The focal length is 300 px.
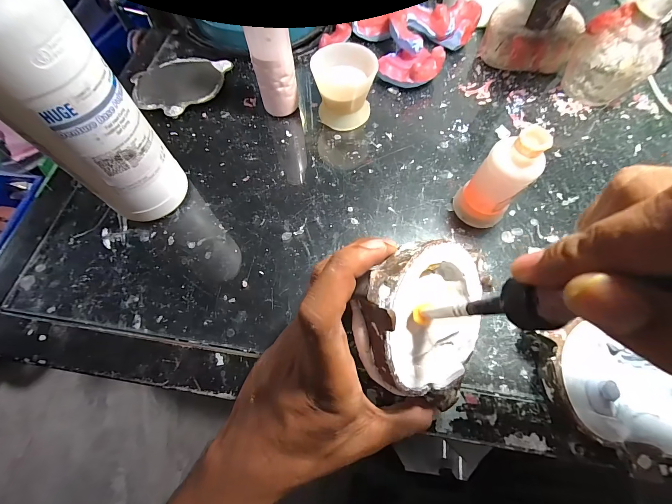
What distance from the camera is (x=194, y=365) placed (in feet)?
0.736

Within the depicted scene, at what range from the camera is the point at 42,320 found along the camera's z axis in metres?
0.237

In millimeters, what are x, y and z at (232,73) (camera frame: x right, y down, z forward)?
(-120, -207, 349)

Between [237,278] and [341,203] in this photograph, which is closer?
[237,278]

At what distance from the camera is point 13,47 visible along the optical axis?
0.138 meters

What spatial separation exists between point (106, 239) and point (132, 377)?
122 mm

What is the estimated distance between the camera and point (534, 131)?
0.652 ft

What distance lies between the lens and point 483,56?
354mm

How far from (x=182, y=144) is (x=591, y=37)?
1.361 ft

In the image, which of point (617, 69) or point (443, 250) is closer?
point (443, 250)

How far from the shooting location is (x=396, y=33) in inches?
13.05

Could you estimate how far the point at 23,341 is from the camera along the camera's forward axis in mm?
229

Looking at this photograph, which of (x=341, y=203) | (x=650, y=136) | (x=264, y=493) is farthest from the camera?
(x=650, y=136)

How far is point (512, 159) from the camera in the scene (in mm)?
206

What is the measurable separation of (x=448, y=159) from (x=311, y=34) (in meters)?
0.226

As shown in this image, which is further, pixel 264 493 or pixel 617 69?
pixel 617 69

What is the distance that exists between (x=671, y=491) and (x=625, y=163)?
3.817ft

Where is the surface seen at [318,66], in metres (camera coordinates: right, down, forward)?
(-0.016, -0.172, 0.279)

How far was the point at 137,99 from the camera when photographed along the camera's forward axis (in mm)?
322

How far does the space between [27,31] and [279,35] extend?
173 millimetres

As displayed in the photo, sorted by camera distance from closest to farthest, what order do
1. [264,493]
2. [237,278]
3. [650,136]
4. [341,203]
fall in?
[264,493] < [237,278] < [341,203] < [650,136]

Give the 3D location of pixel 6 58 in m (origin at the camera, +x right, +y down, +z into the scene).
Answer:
(-0.151, -0.088, 0.138)

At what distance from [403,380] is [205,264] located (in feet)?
0.600
